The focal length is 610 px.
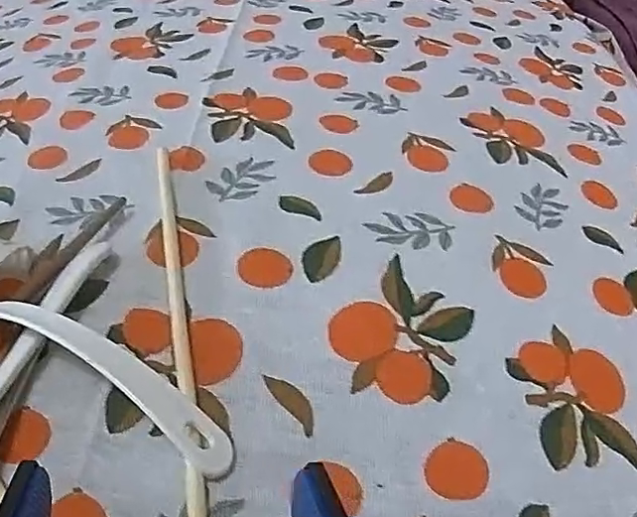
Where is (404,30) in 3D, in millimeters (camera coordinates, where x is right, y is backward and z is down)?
(68, -421, -164)

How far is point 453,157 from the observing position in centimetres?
29.9

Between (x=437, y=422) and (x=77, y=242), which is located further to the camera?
(x=77, y=242)

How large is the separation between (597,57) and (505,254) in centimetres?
28.3

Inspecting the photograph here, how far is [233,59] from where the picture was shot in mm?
368

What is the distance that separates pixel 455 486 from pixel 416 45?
314 millimetres

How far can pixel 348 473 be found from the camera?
0.171m

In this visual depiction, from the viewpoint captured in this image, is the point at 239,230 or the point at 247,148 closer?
the point at 239,230

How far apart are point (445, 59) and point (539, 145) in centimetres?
10.5

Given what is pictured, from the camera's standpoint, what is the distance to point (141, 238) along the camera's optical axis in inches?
9.40

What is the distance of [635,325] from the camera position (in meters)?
0.226

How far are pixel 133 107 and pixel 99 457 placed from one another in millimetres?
212

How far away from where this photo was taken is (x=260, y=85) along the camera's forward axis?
0.341 metres

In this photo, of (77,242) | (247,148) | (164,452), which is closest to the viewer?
(164,452)

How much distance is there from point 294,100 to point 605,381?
0.214 m

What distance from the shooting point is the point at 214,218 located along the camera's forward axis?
9.86 inches

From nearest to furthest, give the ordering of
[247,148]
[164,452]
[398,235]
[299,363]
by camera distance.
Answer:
[164,452]
[299,363]
[398,235]
[247,148]

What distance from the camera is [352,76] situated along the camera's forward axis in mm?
356

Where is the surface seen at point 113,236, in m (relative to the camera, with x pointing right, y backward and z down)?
(-0.083, -0.239, -0.010)

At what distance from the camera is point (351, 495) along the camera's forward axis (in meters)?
0.166

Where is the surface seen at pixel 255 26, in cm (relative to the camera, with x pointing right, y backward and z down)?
(-3.8, -41.0, -16.4)

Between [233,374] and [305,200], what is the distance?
0.313ft

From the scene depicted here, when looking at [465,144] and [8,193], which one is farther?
[465,144]
